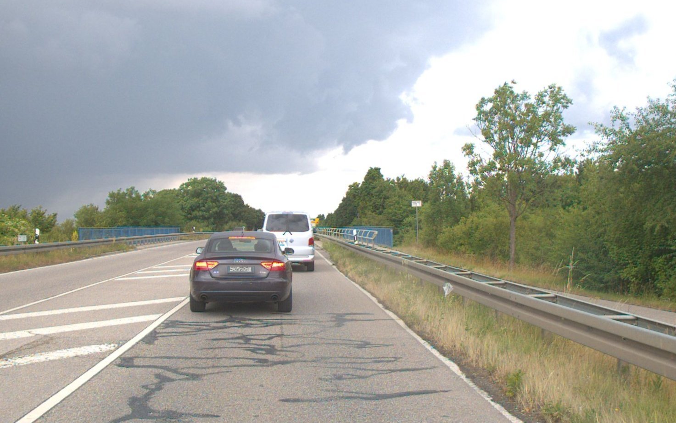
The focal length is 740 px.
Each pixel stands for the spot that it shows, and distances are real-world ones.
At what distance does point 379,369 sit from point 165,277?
15.0 meters

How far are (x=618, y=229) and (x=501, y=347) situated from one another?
1114 cm

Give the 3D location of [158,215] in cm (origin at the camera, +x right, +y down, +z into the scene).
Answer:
(-1780, 34, 7260)

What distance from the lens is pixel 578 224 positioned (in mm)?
19390

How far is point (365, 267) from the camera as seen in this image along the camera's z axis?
73.6 ft

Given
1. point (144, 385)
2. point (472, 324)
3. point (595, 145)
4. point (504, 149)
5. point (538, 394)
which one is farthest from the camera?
point (504, 149)

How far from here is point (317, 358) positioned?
340 inches

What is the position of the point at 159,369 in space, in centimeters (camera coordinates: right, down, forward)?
(-192, 161, 787)

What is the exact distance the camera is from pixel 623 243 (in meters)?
18.5

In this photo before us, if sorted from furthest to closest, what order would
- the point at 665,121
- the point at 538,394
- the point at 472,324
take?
the point at 665,121 > the point at 472,324 > the point at 538,394

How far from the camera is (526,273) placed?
23.5m

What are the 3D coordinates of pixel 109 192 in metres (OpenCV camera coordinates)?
(-21.87, -1.76, 70.26)

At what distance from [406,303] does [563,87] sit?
16.8m

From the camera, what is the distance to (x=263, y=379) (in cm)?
759

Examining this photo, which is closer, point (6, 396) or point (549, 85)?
point (6, 396)

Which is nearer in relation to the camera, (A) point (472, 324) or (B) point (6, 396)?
(B) point (6, 396)

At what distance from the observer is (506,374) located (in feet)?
24.2

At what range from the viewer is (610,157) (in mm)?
15229

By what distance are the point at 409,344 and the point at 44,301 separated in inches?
331

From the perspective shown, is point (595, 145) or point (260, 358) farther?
point (595, 145)

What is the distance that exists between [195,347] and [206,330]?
167 centimetres

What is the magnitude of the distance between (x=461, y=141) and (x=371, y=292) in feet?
38.8

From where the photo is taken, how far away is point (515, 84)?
1082 inches
